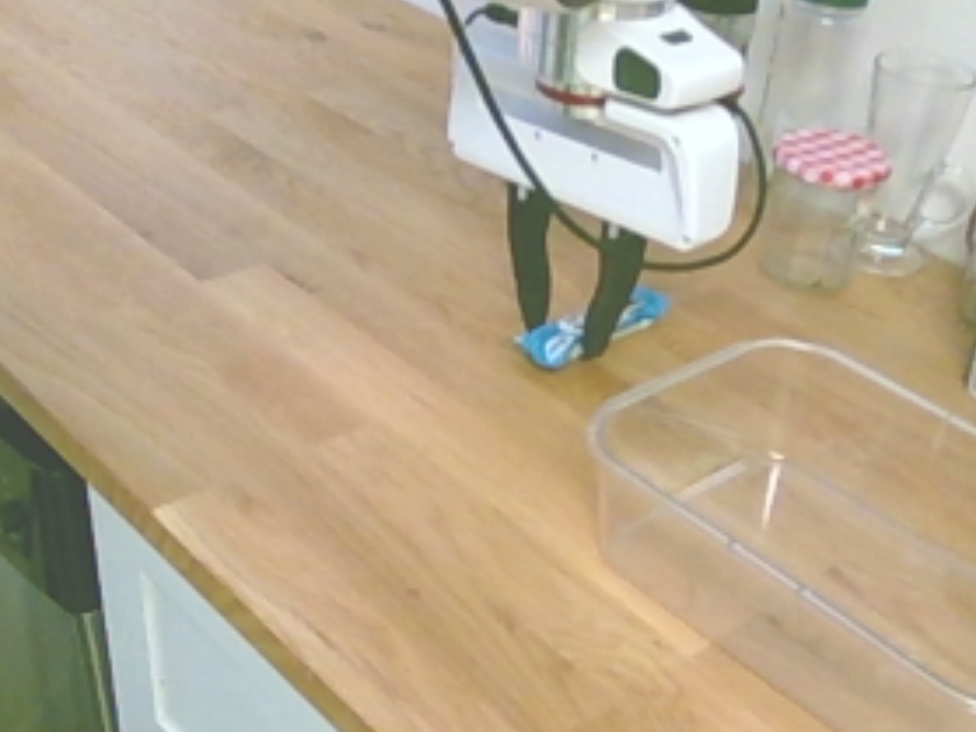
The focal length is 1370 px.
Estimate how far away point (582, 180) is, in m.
0.795
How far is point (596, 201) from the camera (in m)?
0.794
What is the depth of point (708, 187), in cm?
74.5
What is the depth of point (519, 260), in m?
0.868
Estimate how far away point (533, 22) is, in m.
0.744
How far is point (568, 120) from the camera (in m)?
0.790
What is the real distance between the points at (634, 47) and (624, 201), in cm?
8.9
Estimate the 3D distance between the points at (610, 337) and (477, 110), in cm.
16.0
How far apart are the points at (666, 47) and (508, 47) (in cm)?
12.0
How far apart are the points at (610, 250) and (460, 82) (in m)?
0.143
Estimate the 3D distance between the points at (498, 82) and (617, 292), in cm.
14.4
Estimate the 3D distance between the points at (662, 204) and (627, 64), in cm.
7.8
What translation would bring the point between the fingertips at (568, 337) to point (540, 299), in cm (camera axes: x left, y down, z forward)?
1.8, -2.6, 0.7
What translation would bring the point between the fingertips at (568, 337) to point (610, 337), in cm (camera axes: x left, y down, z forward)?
-2.5, 0.4, -3.1
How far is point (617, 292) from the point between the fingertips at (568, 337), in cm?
6.7
